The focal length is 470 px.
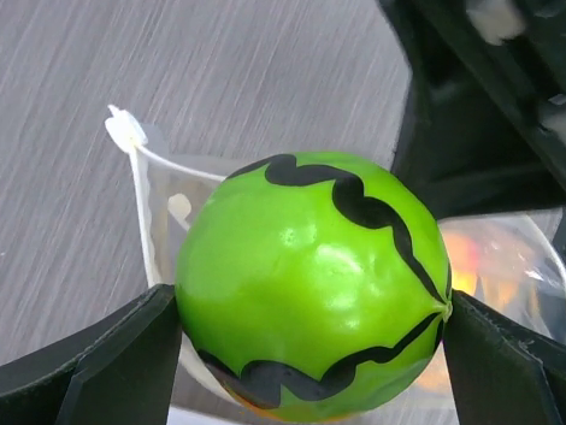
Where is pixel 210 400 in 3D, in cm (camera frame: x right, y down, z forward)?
(-6.2, 16.1, 40.2)

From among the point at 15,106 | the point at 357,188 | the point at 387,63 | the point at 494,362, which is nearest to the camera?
the point at 494,362

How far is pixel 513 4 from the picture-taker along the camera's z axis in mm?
94

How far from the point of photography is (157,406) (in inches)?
4.82

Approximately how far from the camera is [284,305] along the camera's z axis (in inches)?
4.39

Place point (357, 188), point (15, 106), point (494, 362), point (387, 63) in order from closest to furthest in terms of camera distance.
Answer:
point (494, 362), point (357, 188), point (387, 63), point (15, 106)

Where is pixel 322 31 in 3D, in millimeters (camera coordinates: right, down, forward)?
(36, -160, 428)

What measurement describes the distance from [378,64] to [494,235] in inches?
7.08

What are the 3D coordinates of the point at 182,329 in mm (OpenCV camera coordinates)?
(-30, 35, 142)

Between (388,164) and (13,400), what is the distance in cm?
37.0

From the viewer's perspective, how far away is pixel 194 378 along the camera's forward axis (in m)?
0.404

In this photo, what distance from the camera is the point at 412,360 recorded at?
11.9 centimetres

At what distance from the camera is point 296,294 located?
4.36 inches

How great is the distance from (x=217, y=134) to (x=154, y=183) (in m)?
0.070

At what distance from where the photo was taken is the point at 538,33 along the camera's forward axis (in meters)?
0.098

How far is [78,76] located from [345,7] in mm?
247

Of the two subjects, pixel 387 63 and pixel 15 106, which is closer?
pixel 387 63

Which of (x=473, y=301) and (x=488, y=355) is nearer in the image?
(x=488, y=355)

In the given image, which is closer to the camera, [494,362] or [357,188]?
[494,362]

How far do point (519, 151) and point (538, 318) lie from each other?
0.292 metres

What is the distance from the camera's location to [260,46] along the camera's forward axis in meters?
0.432

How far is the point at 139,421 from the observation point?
0.111 m

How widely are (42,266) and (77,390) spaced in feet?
1.275
